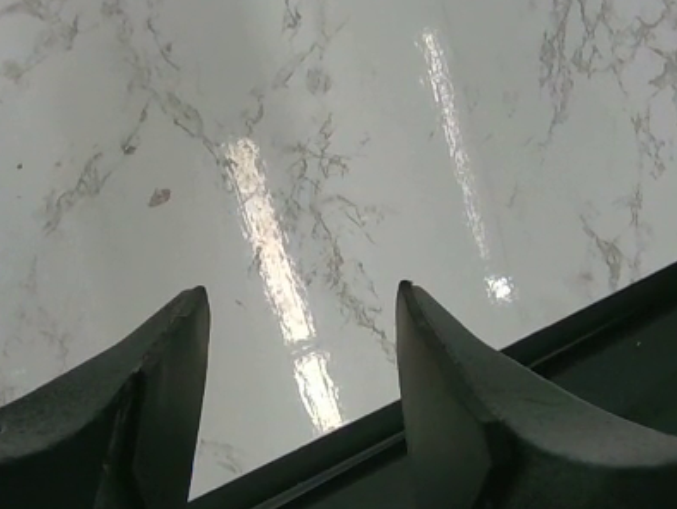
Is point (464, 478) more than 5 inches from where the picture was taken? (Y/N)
N
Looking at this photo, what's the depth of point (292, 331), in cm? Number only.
32.8
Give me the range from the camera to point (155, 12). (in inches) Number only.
11.2
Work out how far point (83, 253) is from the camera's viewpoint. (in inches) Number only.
11.2
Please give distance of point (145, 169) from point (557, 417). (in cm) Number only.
24.4
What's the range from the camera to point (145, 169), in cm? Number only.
29.0
